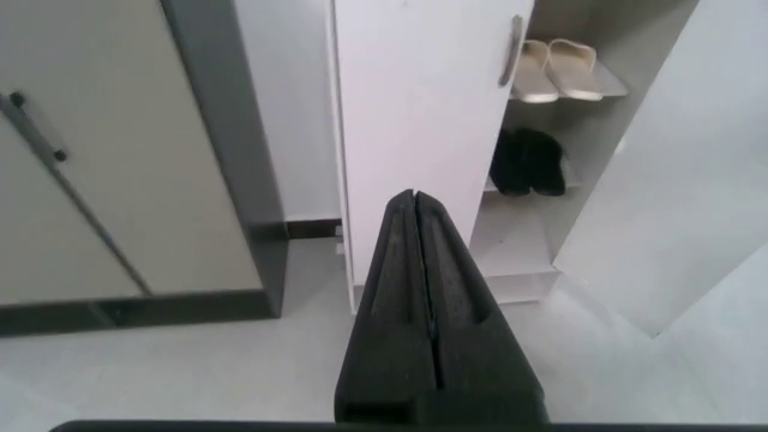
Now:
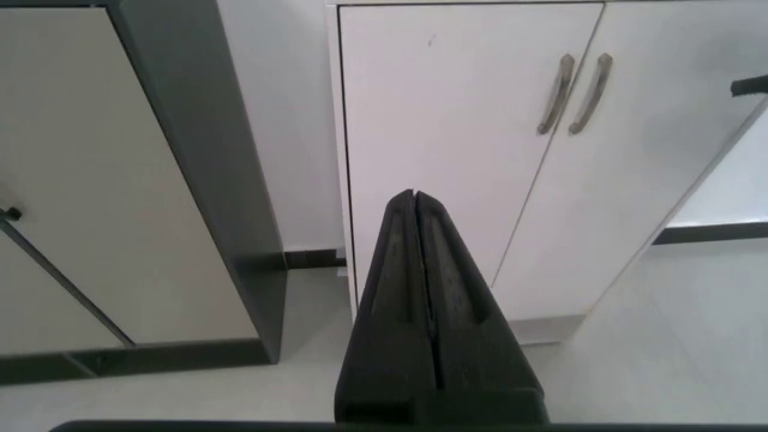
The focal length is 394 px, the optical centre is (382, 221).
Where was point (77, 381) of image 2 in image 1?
[98, 333]
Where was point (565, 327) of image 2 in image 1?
[543, 284]
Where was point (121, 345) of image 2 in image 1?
[140, 293]
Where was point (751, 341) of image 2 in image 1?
[715, 301]
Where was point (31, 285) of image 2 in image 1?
[68, 228]
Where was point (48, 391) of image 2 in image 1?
[73, 342]
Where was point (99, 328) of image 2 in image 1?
[121, 276]
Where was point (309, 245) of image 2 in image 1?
[308, 216]
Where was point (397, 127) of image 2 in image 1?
[381, 79]
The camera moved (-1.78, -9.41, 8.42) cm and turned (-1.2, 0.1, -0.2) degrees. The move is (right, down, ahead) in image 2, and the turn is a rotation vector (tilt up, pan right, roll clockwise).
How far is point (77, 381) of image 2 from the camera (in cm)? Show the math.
In image 1: (98, 333)
Lens distortion: small
With the camera's turn undone = (98, 333) rotated by (1.2, -0.1, 0.2) degrees = (98, 323)
Shift in y = 323 - 381 = -58 px
Pixels from centre = 323 - 221 = 102 px
Depth = (focal length × move down - pixels from centre × move ahead) / shift = (394 × (-9.41) - 102 × 8.42) / (-58) = (-3707.54 - 858.84) / (-58) = -4566.38 / (-58) = 78.7 cm
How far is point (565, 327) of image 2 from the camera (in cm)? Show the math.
In image 1: (543, 284)
Lens distortion: small
With the camera's turn undone = (543, 284) rotated by (1.2, -0.1, 0.2) degrees = (541, 276)
Shift in y = 276 - 327 = -51 px
Pixels from centre = 276 - 221 = 55 px
Depth = (focal length × move down - pixels from centre × move ahead) / shift = (394 × (-9.41) - 55 × 8.42) / (-51) = (-3707.54 - 463.1) / (-51) = -4170.64 / (-51) = 81.8 cm
